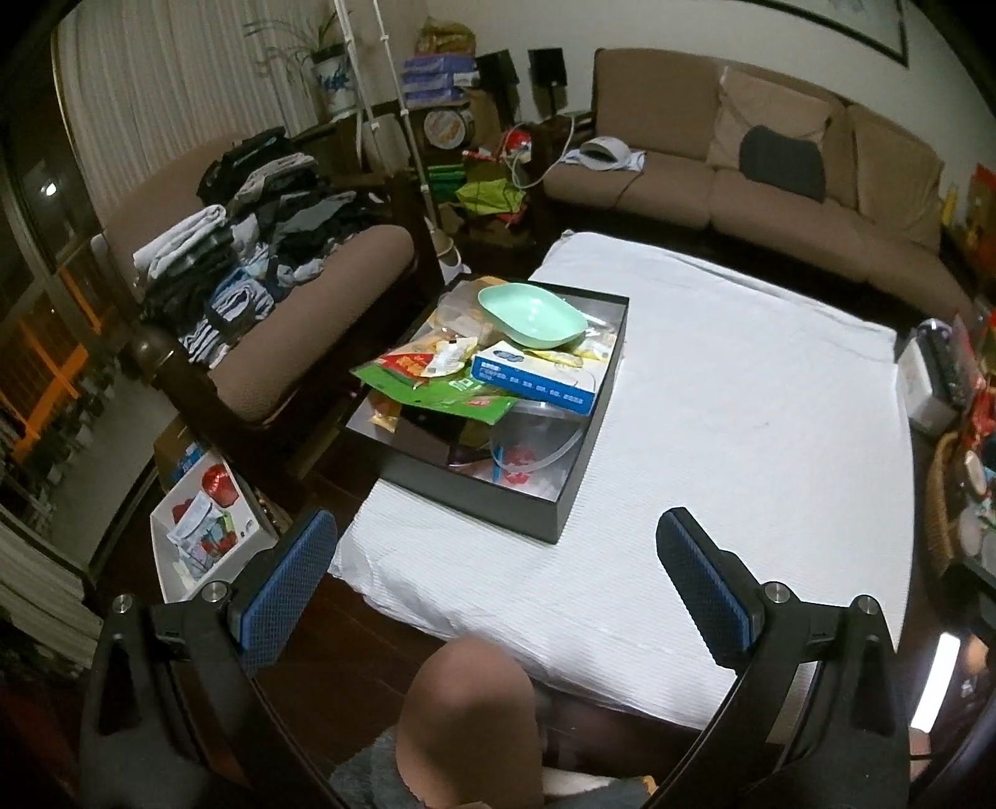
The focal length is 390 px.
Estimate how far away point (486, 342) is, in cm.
50.5
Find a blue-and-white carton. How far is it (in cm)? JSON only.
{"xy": [536, 376], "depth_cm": 37.3}
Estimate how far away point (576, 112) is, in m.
1.426
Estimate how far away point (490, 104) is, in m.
1.534
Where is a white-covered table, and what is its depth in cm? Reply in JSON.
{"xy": [747, 398], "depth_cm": 51.2}
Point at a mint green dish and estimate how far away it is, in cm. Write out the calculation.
Position in the image: (530, 313)
Edges: (477, 298), (584, 336)
Apparent size = √((584 − 477)² + (336 − 298)²) = 114 px
Actual size ≈ 13.9 cm
Depth = focal length × actual size ÷ apparent size = 390 × 13.9 ÷ 114 = 47.6 cm
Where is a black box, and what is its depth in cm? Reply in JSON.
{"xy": [548, 525], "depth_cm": 38.4}
